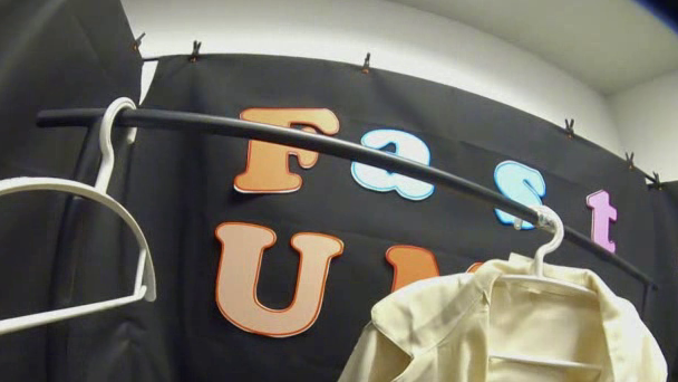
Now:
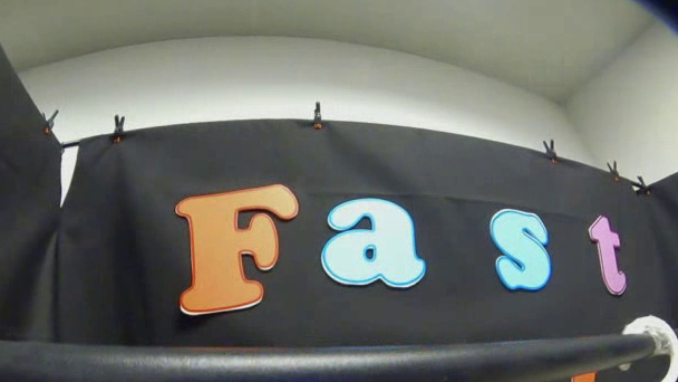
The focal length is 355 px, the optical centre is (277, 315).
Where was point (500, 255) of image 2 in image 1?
[498, 194]
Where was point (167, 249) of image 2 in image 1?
[228, 143]
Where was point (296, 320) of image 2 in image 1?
[323, 208]
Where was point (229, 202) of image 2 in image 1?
[284, 116]
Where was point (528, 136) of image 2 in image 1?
[556, 113]
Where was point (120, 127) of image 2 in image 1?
[197, 51]
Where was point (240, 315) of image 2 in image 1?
[279, 198]
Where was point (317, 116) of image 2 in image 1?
[366, 63]
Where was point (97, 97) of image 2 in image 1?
[180, 23]
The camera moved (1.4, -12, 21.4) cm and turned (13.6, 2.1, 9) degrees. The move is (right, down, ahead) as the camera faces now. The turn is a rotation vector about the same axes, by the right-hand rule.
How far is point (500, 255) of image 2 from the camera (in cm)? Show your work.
Same point in image 1: (498, 194)
Lens distortion: too large to triangulate
Depth by eye ≈ 77.3 cm
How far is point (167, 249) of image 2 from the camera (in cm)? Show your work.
Same point in image 1: (228, 143)
Lens distortion: too large to triangulate
Depth by eye ≈ 78.6 cm
